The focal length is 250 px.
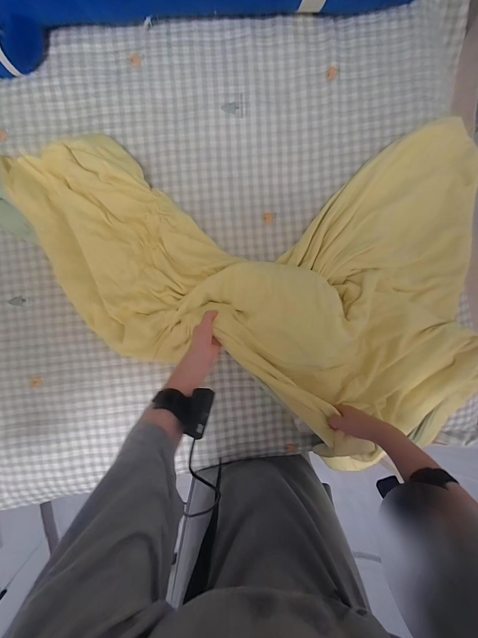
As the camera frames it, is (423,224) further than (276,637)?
Yes

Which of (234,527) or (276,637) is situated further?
(234,527)

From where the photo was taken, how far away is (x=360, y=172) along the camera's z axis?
0.550 metres

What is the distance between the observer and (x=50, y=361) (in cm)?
64.8

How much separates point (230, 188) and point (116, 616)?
2.212 ft

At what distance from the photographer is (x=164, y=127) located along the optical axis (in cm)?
57.2

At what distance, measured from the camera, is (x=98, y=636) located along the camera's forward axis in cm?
17.9

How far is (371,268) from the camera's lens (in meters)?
0.550

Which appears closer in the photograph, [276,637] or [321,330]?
[276,637]

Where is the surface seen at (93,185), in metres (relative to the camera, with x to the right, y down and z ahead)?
(-0.325, -0.304, 0.539)

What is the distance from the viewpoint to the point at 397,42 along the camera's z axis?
51.9cm

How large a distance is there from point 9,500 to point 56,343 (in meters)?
0.424

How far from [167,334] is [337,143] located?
2.041ft

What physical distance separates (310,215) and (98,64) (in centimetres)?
61.4

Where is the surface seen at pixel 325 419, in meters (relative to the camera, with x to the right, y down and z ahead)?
(0.187, 0.210, 0.535)

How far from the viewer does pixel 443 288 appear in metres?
0.563

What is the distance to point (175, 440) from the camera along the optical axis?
14.99 inches

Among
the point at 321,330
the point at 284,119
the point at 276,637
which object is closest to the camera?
the point at 276,637

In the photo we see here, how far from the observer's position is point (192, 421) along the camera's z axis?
37.5cm

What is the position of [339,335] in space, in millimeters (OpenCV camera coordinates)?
(205, 29, 498)

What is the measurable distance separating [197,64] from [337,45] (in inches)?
12.97

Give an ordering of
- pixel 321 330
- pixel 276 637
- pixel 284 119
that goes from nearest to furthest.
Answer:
pixel 276 637 → pixel 321 330 → pixel 284 119

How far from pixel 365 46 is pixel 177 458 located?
1098 millimetres
